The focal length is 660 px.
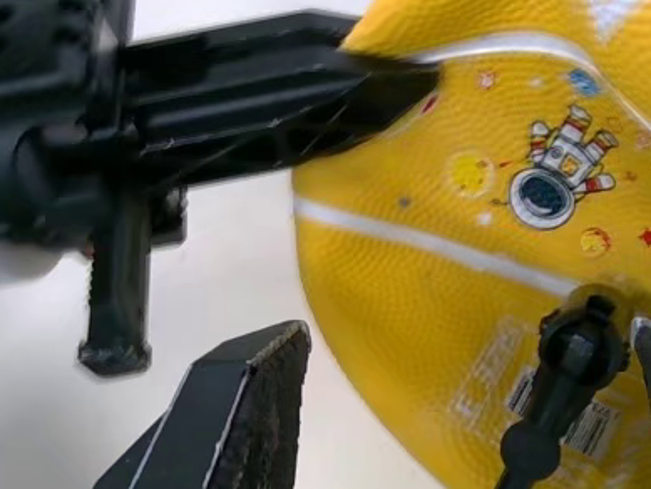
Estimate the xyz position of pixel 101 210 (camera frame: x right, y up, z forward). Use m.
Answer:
(-0.049, 0.007, 0.153)

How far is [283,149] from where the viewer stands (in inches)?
6.21

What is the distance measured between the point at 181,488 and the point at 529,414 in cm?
8.6

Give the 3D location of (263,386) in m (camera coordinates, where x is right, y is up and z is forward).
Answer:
(-0.007, -0.017, 0.079)

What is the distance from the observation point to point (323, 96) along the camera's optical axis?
0.150 m

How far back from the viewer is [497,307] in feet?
0.547

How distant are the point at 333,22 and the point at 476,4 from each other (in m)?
0.035

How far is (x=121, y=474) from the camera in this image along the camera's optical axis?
6.7 centimetres

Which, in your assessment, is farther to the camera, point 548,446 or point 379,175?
point 379,175

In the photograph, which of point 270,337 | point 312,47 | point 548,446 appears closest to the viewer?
point 270,337

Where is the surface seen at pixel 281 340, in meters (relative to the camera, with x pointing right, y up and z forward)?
(-0.006, -0.013, 0.091)

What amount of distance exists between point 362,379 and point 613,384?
0.064 metres

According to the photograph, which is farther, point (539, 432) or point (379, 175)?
point (379, 175)

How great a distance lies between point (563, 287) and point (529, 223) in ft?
0.060

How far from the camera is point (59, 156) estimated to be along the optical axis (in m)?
0.149

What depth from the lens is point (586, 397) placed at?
0.123 m

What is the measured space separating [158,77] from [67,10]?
0.070 feet

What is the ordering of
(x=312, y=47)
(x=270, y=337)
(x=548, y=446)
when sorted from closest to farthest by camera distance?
(x=270, y=337) < (x=548, y=446) < (x=312, y=47)

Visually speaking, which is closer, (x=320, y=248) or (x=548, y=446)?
(x=548, y=446)

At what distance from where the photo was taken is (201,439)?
68mm

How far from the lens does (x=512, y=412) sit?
15.7 centimetres

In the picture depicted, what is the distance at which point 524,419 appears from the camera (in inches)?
5.08

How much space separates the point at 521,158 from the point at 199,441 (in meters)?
0.117
